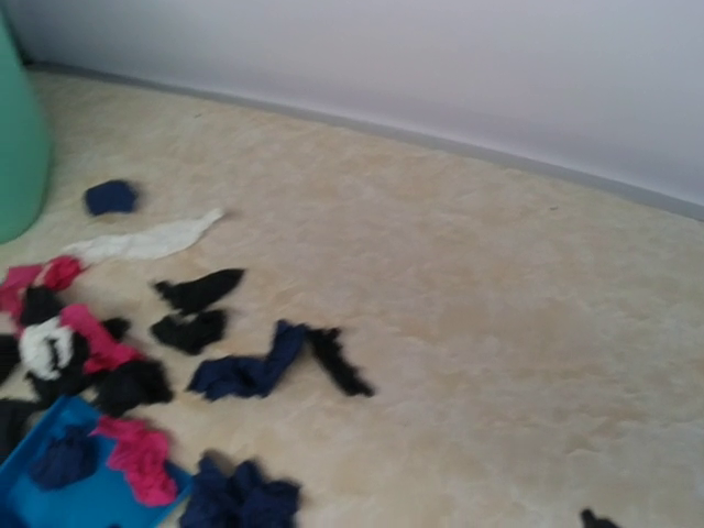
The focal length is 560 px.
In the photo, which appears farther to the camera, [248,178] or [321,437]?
[248,178]

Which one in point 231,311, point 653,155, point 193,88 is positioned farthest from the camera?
point 193,88

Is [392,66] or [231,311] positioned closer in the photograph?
[231,311]

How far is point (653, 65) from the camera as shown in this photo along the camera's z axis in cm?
43.7

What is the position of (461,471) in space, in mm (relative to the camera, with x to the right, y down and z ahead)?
(77, 139, 359)

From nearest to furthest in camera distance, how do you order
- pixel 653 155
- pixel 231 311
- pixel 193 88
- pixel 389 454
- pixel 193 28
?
pixel 389 454, pixel 231 311, pixel 653 155, pixel 193 28, pixel 193 88

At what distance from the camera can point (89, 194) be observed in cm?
51.4

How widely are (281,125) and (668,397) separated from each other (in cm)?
44.9

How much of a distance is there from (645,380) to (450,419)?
0.157 meters

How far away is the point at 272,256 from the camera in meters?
0.477

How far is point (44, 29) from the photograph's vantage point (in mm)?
672

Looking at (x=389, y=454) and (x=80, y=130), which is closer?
(x=389, y=454)

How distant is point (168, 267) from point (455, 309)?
245 millimetres

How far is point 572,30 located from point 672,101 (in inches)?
4.50

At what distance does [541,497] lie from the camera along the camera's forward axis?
1.130 ft

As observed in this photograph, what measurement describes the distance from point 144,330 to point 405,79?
13.62 inches

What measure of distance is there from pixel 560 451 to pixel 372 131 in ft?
1.214

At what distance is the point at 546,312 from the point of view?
43.4 centimetres

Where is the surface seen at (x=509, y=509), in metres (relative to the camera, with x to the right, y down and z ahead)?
(0.107, 0.160, 0.341)

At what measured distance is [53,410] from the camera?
377 millimetres

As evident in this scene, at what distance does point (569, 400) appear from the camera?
1.269 feet

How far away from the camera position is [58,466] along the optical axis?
1.121 ft

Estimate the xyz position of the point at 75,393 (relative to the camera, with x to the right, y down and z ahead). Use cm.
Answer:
(-20.1, 9.6, 38.6)
